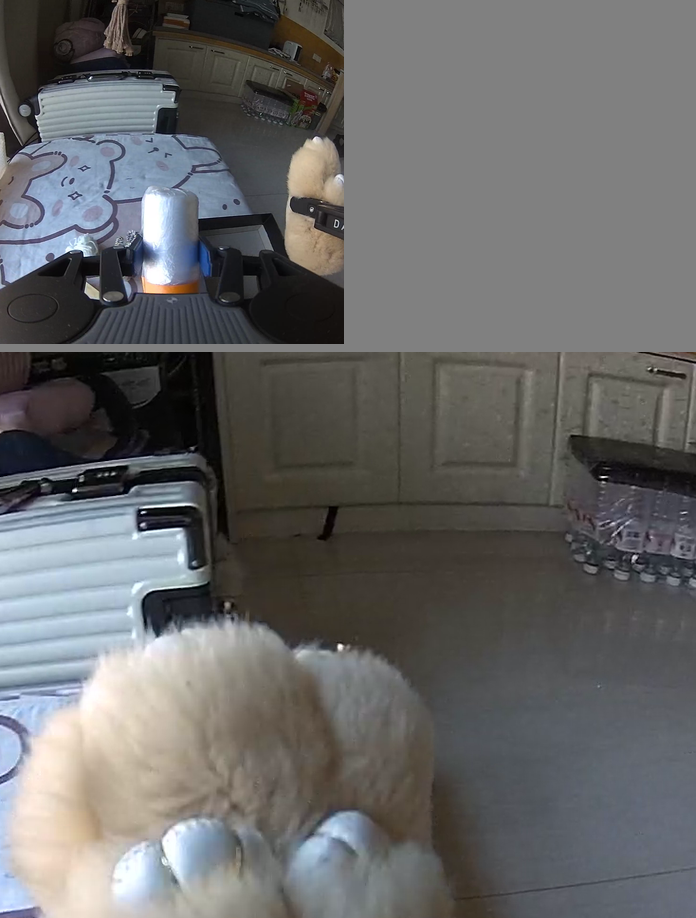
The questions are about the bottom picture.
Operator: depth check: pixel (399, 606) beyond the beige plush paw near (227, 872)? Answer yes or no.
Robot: Yes.
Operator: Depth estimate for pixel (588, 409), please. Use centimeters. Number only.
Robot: 145.8
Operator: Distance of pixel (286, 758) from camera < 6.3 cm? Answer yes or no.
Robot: No.
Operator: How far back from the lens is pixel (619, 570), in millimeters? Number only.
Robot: 1377
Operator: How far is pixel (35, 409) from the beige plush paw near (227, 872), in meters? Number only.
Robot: 0.903
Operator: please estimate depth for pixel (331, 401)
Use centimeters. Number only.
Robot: 139.5
